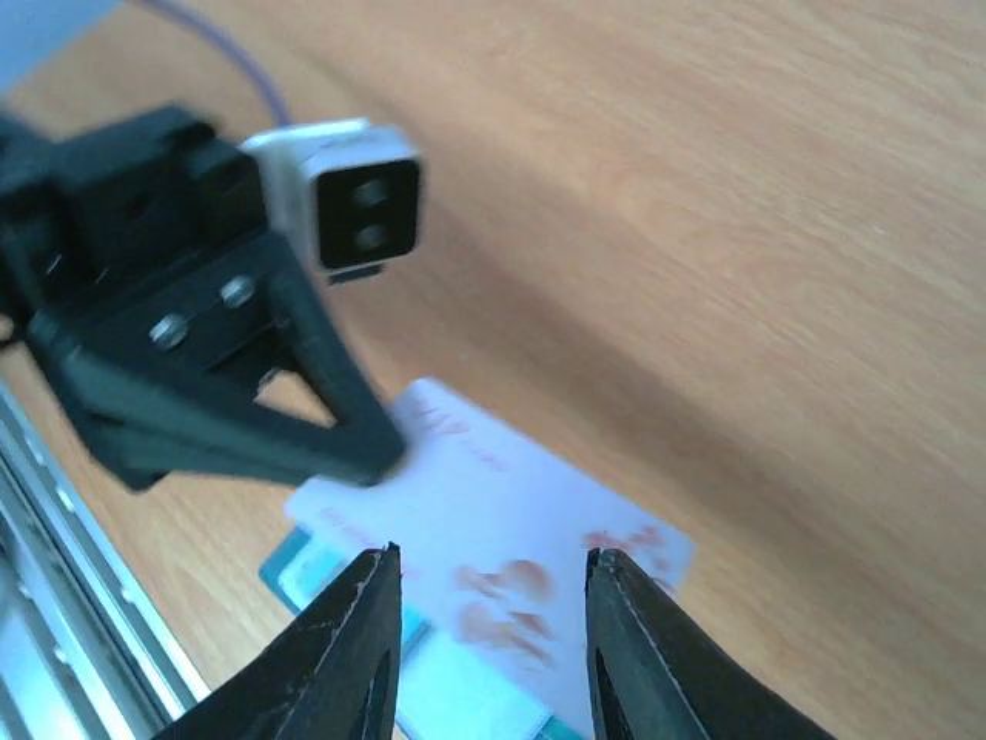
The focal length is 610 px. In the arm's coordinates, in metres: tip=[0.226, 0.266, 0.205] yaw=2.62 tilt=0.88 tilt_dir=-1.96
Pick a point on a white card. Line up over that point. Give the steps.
White card: at (495, 523)
Spot straight below the gripper: (522, 595)
Offset right in the picture ≈ -0.007 m
Offset up in the picture ≈ 0.016 m
Picture right, in the arm's axes = (cos(yaw), sin(yaw)) = (cos(2.62), sin(2.62)) = (-0.867, 0.498)
Picture up, in the arm's axes = (-sin(yaw), cos(yaw)) = (-0.498, -0.867)
Move = offset right × picture right + offset up × picture up = -0.007 × (-0.867, 0.498) + 0.016 × (-0.498, -0.867) = (-0.002, -0.017) m
Target = tip + move = (0.226, 0.266) + (-0.002, -0.017) = (0.224, 0.249) m
Distance to move = √((-0.002)² + (-0.017)²) = 0.017 m
Lined up before the move (within 0.02 m)? 0.017 < 0.02, so yes
